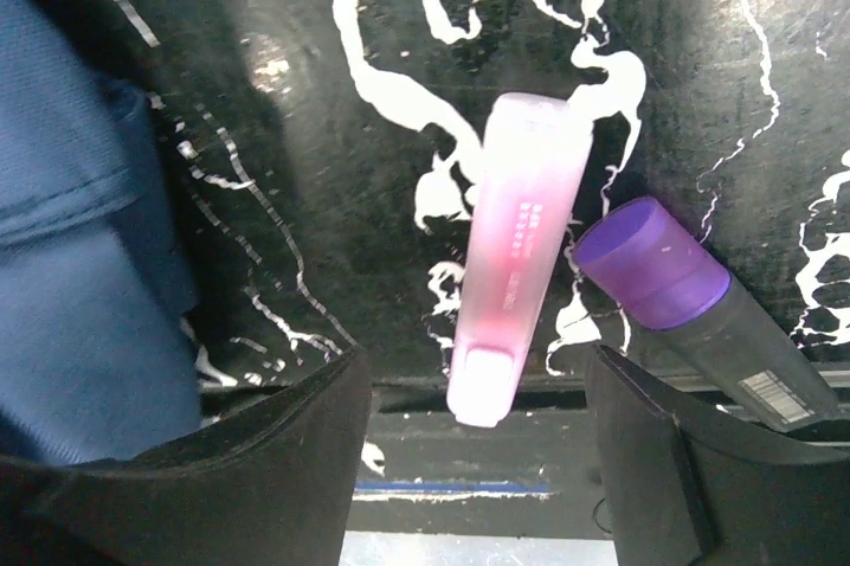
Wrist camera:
| breadth of the pink translucent tube | 23 mm |
| depth of the purple cap | 132 mm |
